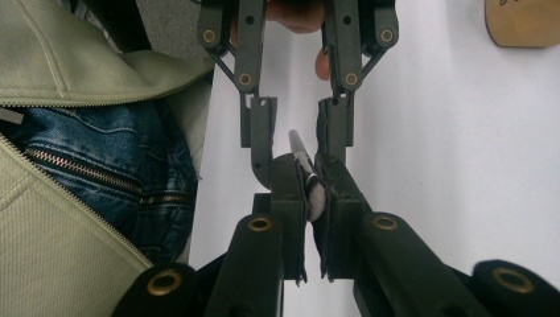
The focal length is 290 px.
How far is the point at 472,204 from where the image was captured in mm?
231

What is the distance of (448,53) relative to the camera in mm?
262

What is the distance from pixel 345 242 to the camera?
0.238 ft

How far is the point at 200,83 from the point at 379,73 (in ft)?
0.710

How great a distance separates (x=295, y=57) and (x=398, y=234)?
0.776 ft

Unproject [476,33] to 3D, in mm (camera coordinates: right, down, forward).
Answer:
(183, -116, 265)

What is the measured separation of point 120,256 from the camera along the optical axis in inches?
9.36

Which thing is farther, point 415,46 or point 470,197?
point 415,46

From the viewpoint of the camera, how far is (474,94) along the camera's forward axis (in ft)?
0.827

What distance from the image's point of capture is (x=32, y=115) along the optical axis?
0.693 feet

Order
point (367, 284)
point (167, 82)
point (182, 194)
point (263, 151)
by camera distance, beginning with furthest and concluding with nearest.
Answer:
point (167, 82) → point (182, 194) → point (263, 151) → point (367, 284)

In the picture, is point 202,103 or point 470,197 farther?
point 202,103

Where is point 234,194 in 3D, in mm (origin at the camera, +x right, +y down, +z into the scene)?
(-38, 31, 245)

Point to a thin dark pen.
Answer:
[300,155]

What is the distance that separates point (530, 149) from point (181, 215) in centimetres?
32.4

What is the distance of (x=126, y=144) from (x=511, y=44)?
1.162ft

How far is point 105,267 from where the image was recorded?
0.232 metres

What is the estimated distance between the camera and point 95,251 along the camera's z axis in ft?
0.741
